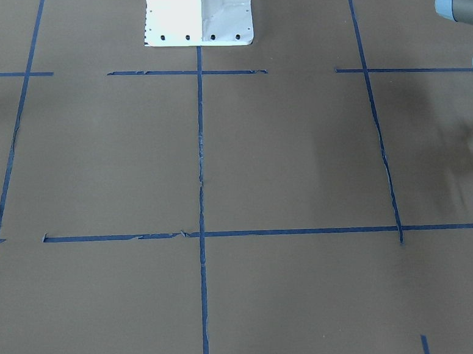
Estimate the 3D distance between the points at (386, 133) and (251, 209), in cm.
36.3
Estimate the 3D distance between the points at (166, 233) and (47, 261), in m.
0.230
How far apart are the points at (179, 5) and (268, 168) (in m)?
0.468
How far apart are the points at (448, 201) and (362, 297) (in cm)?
28.6
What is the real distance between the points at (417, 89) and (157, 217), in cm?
67.6
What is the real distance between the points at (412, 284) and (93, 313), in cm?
59.9
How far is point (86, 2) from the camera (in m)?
1.071
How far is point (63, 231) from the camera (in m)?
0.823
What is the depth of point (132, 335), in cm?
75.5
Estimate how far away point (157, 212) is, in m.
0.852
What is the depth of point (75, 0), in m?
1.072
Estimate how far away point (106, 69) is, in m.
0.990
